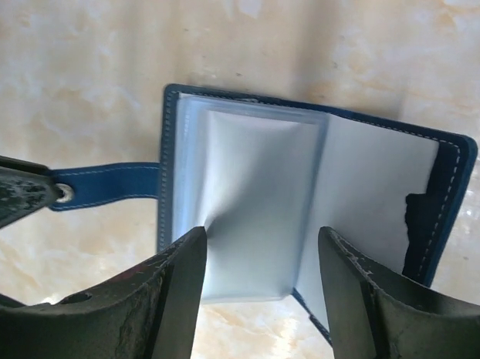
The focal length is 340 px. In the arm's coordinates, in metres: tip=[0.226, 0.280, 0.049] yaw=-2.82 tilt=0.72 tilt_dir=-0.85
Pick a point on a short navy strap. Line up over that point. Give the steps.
Short navy strap: pixel (106, 184)
Going straight down, the gripper lands at: (272, 223)
Gap right in the picture ≈ -0.080 m
Gap up in the picture ≈ 0.017 m
Picture right, in the arm's axes = (cos(yaw), sin(yaw)) = (cos(-2.82), sin(-2.82)) = (-0.949, -0.316)
Picture up, in the arm's axes = (-sin(yaw), cos(yaw)) = (0.316, -0.949)
Move = gap right × picture right + gap up × picture up = -0.080 × (-0.949, -0.316) + 0.017 × (0.316, -0.949) = (0.081, 0.009) m
New position = tip + move = (0.226, 0.280) + (0.081, 0.009) = (0.307, 0.289) m
Length of the move = √(0.081² + 0.009²) = 0.081 m
Lined up before moving (within 0.02 m)? 0.081 ≥ 0.02, so no
